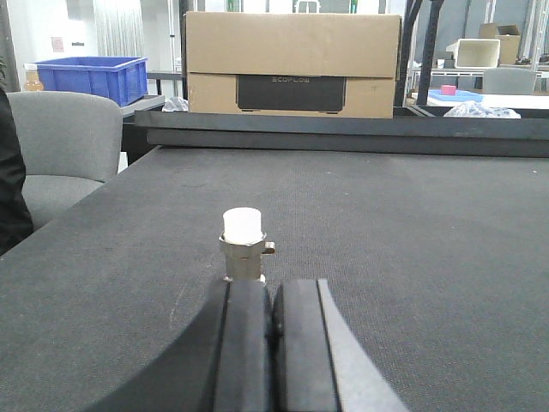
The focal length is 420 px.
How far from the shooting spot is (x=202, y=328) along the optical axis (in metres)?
0.086

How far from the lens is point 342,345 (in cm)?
8.2

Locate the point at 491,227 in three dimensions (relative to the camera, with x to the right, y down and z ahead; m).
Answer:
(0.305, 0.054, 0.581)

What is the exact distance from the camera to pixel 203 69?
3.062ft

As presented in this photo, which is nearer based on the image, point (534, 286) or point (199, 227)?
point (534, 286)

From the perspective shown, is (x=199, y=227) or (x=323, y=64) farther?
(x=323, y=64)

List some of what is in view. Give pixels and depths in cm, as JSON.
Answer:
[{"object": "large cardboard box", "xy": [292, 64], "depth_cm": 92.6}, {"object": "blue crate", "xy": [90, 77], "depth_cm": 147.7}, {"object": "valve", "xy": [244, 249], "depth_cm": 35.3}, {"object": "grey chair", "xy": [60, 146], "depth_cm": 123.6}]

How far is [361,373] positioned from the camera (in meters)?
0.074

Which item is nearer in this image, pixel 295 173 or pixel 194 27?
pixel 295 173

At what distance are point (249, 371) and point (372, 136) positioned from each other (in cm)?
92.4

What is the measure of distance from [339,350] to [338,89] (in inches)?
35.69

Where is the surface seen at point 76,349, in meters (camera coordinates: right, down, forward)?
(-0.153, 0.132, 0.348)

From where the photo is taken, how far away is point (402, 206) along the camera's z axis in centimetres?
65.3

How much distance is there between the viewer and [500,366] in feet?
1.096

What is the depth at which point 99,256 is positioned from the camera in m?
0.498

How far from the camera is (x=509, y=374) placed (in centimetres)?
32.5

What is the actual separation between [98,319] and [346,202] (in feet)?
1.323

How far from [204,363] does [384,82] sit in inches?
36.82
